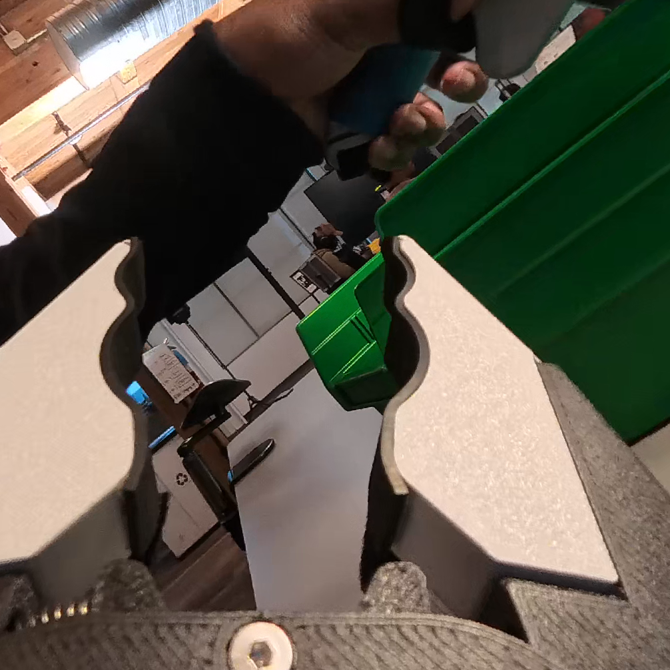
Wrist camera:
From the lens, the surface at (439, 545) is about 7cm away.
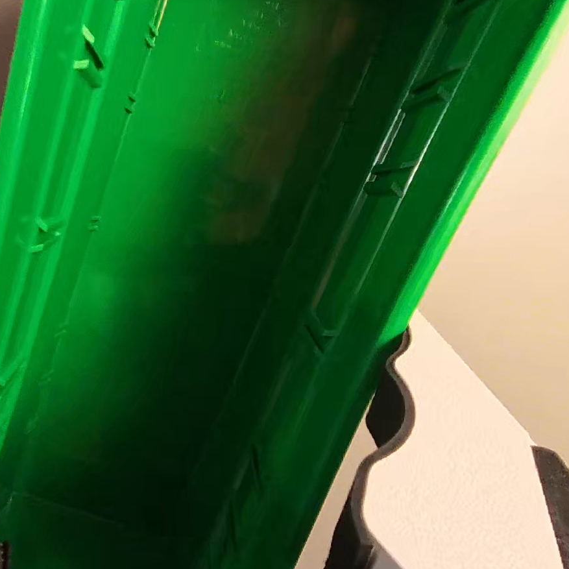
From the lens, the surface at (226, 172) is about 19cm away.
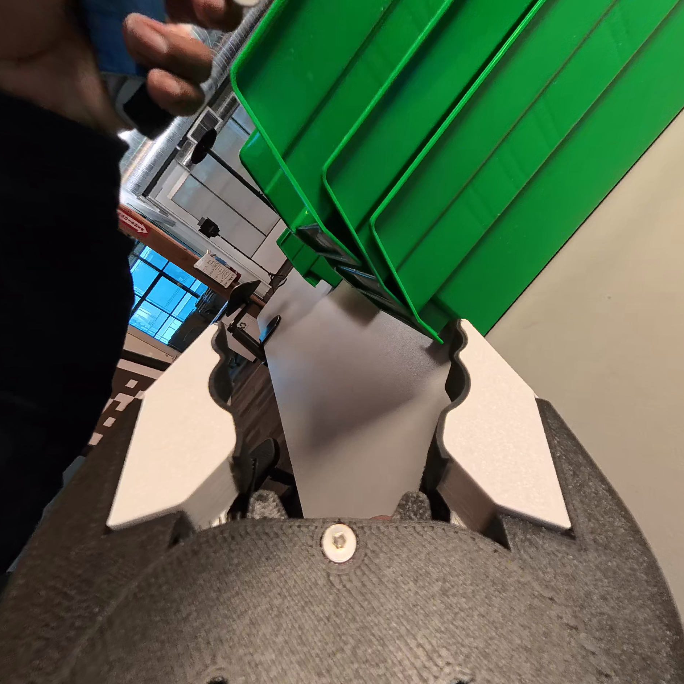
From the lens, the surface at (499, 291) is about 16cm away.
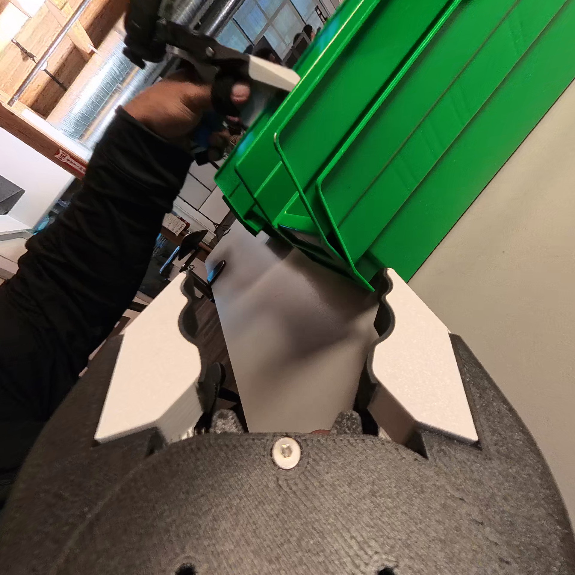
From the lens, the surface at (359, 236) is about 13cm away.
